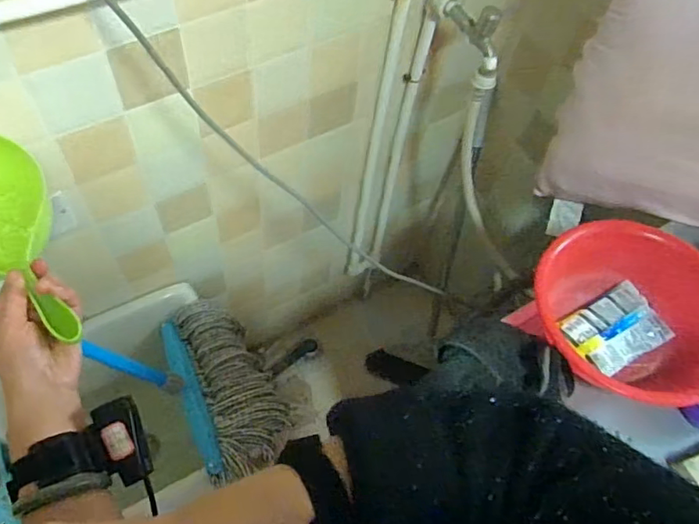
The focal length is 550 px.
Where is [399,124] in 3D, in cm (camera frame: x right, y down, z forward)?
(9.7, -28.4, 117.7)

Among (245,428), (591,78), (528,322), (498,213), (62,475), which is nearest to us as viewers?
(62,475)

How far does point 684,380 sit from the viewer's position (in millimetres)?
743

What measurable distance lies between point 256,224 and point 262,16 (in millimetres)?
496

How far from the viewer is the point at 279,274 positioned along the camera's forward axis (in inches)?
57.56

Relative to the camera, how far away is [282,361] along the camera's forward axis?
164.4 cm

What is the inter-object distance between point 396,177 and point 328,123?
343 millimetres

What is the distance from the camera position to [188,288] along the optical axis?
1.20 meters

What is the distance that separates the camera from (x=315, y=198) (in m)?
1.25

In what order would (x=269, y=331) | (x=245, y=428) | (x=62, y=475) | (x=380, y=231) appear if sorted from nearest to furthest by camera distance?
(x=62, y=475) < (x=245, y=428) < (x=380, y=231) < (x=269, y=331)

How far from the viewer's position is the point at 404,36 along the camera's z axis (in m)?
0.96

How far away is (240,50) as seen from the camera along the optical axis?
80.3 cm

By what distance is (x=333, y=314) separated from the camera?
5.667 ft

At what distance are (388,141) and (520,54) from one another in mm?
300

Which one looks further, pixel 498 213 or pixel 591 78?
pixel 498 213

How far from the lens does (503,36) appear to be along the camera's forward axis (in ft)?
3.76

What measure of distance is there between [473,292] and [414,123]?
41.4cm

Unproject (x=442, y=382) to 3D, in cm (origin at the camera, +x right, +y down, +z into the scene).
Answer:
(11.7, 15.6, 71.6)

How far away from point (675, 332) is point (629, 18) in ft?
1.40

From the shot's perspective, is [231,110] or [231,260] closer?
[231,110]

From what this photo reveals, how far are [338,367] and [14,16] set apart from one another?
53.84 inches

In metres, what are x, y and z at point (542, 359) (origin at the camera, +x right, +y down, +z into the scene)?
(0.238, 0.124, 0.710)
